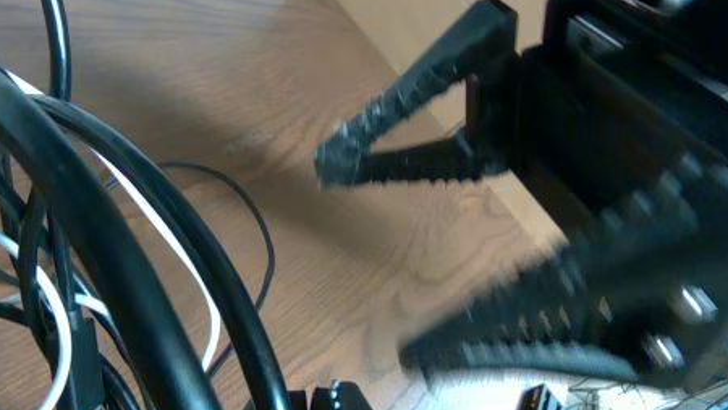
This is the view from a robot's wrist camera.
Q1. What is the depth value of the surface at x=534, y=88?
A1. ~18.1 centimeters.

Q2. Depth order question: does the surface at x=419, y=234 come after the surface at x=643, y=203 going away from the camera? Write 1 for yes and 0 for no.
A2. 1

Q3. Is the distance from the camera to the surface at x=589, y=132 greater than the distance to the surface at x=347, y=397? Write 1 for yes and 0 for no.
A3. 1

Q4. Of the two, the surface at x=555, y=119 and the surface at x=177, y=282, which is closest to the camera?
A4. The surface at x=555, y=119.

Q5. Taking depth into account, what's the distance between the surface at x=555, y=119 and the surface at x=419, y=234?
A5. ~53.3 centimeters.

